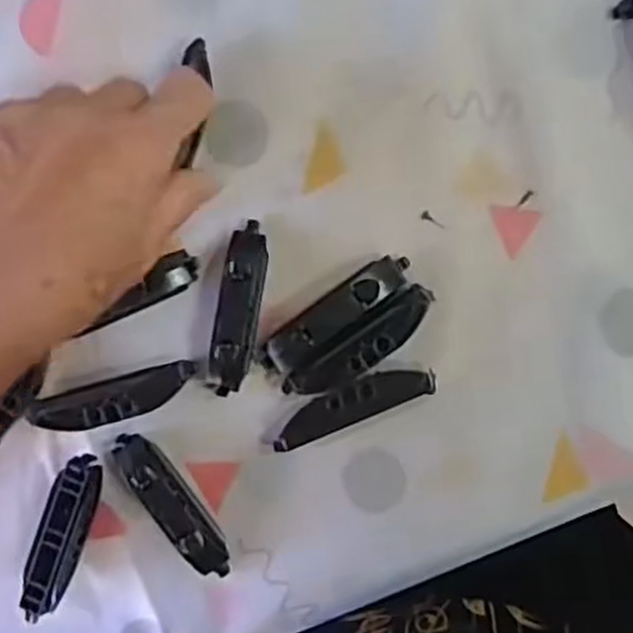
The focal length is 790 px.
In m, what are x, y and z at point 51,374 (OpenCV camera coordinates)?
(-0.129, 0.029, 0.397)

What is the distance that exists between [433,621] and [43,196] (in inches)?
12.38

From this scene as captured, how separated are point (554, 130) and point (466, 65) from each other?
0.052 m

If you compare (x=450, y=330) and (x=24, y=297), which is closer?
(x=24, y=297)

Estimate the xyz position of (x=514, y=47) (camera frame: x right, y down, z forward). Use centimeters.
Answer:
(9.4, -12.6, 37.1)

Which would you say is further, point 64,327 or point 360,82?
point 360,82

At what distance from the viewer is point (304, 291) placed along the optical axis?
0.386m

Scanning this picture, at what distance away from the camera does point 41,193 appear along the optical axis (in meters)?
0.287

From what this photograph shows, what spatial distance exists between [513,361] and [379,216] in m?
0.095

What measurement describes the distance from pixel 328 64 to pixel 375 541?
22.9 centimetres

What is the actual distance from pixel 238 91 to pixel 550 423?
21.6 centimetres

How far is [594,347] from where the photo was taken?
0.372 m

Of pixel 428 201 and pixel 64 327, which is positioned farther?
pixel 428 201

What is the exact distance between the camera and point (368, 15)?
0.370 meters

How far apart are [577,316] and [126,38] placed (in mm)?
253

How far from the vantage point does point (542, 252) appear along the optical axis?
0.375 meters

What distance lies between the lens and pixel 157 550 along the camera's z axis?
1.283 ft

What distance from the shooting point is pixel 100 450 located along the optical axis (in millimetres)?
391

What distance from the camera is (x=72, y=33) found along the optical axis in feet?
1.259

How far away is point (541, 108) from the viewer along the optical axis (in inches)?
14.74

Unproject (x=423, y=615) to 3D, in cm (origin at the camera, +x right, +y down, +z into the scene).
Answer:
(6.2, 17.4, 44.9)
